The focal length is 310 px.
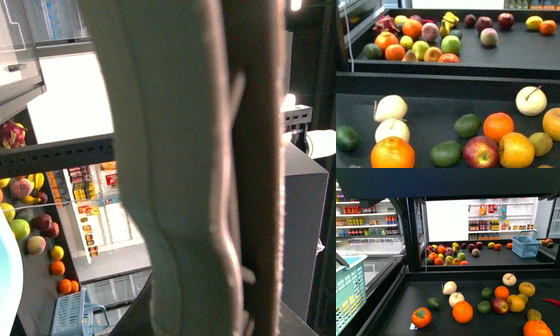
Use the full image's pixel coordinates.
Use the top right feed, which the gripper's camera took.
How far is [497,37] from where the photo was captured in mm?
1431

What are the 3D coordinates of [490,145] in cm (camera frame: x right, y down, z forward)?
(9.8, 14.1, 71.0)

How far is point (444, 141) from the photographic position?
0.815 metres

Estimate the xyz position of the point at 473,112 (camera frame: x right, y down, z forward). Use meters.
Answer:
(0.076, 0.086, 0.937)

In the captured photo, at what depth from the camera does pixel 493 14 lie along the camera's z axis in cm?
179.5

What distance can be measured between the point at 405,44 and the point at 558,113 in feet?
2.633

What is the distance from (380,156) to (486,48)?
87.9cm

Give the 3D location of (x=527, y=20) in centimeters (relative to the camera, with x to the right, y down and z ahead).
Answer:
(42.6, -33.6, 167.4)

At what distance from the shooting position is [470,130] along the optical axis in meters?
0.821

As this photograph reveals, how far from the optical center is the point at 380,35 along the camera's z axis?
1398 mm

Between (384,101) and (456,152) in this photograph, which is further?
(384,101)

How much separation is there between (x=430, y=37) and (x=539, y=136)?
0.856 meters

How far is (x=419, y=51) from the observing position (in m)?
1.296

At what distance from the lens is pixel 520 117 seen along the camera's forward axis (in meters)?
0.905

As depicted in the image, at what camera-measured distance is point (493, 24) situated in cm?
171.6

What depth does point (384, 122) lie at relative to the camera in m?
0.806

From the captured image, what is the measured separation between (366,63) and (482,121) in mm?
495

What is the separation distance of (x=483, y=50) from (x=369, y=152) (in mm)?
796

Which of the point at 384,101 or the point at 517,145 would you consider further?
the point at 384,101

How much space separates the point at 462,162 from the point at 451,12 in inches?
45.35
